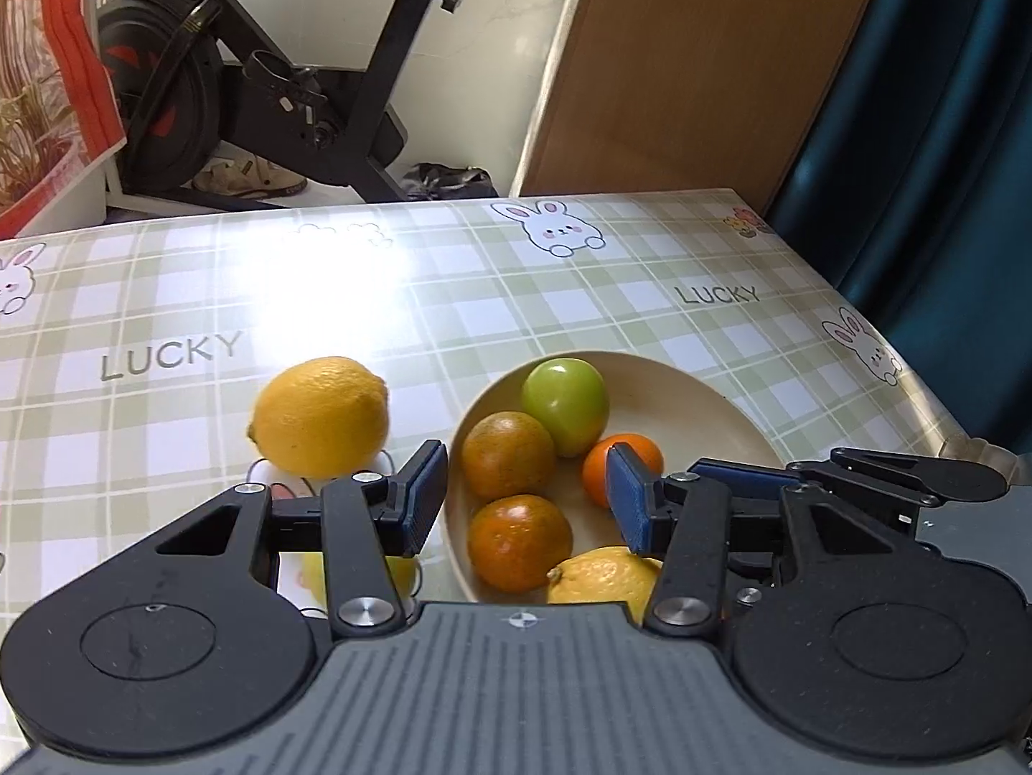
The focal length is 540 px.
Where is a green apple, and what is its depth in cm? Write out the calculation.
Location: (565, 406)
Endpoints: (540, 364), (598, 439)
Apparent size = sqrt((598 - 540)^2 + (439 - 364)^2) = 95 px
Physical size: about 4.6 cm
Distance = focal length * physical size / apparent size = 540 * 4.6 / 95 = 26.1 cm
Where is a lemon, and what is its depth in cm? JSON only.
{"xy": [603, 574], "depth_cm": 17.7}
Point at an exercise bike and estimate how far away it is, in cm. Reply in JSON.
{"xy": [284, 79], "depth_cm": 66.2}
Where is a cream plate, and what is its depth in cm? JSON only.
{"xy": [686, 395], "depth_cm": 30.2}
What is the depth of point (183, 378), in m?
0.248
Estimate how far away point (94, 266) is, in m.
0.283
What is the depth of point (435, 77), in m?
1.103
